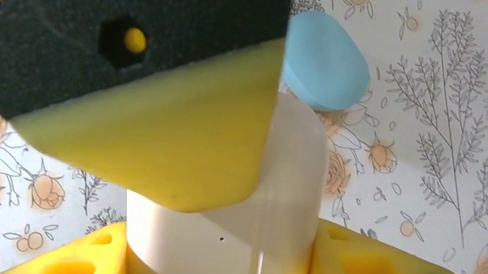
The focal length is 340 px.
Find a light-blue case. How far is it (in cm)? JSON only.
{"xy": [324, 61], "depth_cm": 18.4}
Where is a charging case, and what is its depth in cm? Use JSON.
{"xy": [227, 250], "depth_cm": 6.9}
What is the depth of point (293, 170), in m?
0.066
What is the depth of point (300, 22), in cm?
18.5
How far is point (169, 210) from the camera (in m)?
0.068
